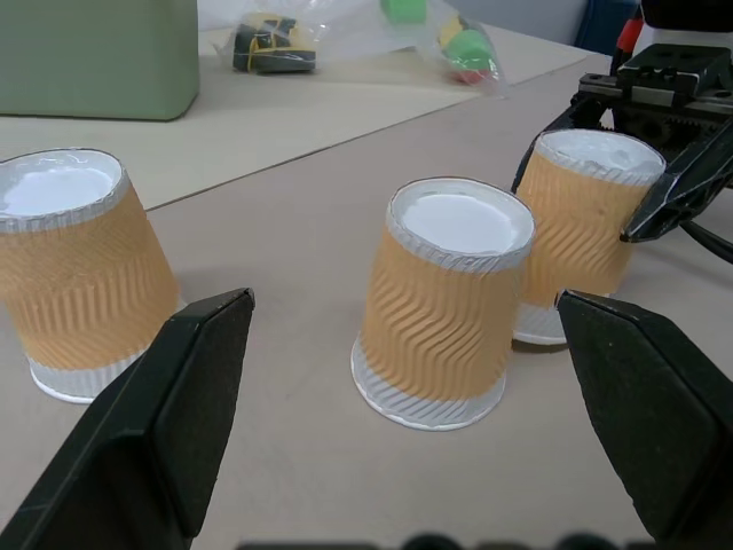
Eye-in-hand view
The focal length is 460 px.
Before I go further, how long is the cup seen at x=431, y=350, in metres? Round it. 0.10 m or so.
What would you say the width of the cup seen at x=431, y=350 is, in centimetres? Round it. Probably around 6 cm.
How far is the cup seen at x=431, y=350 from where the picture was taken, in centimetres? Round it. It's about 17 cm away.
